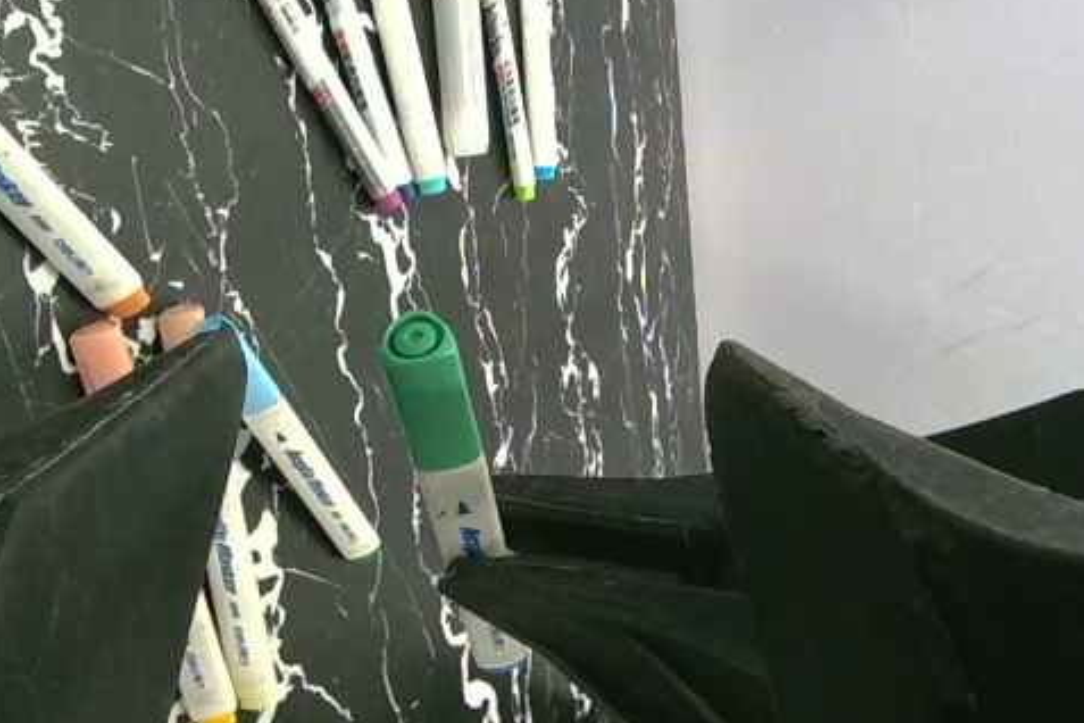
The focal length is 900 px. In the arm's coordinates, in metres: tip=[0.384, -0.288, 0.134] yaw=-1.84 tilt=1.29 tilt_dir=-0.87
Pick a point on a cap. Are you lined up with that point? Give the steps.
Cap: pixel (421, 369)
Spot straight below the gripper: (15, 336)
Offset right in the image ≈ -0.012 m (measured in the arm's xy plane; from this camera angle, the point appears right of the landing spot)
Offset up in the image ≈ -0.001 m
Image right, in the arm's axes = (cos(yaw), sin(yaw)) = (cos(-1.84), sin(-1.84)) = (-0.266, -0.964)
Image up, in the arm's axes = (-sin(yaw), cos(yaw)) = (0.964, -0.266)
Move = offset right × image right + offset up × image up = -0.012 × (-0.266, -0.964) + (-0.001) × (0.964, -0.266) = (0.002, 0.012) m
Goal = tip + move = (0.384, -0.288) + (0.002, 0.012) = (0.386, -0.276) m
Distance to move = √(0.002² + 0.012²) = 0.012 m
Lined up (within 0.02 m)? 0.012 < 0.02, so yes
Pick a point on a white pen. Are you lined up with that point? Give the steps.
White pen: pixel (346, 23)
Spot straight below the gripper: (15, 336)
Offset right in the image ≈ 0.110 m
Offset up in the image ≈ 0.100 m
Image right, in the arm's axes = (cos(yaw), sin(yaw)) = (cos(-1.84), sin(-1.84)) = (-0.266, -0.964)
Image up, in the arm's axes = (-sin(yaw), cos(yaw)) = (0.964, -0.266)
Move = offset right × image right + offset up × image up = 0.110 × (-0.266, -0.964) + 0.100 × (0.964, -0.266) = (0.067, -0.133) m
Goal = tip + move = (0.384, -0.288) + (0.067, -0.133) = (0.451, -0.421) m
Distance to move = √(0.067² + (-0.133)²) = 0.149 m
Lined up (within 0.02 m)? 0.149 ≥ 0.02, so no
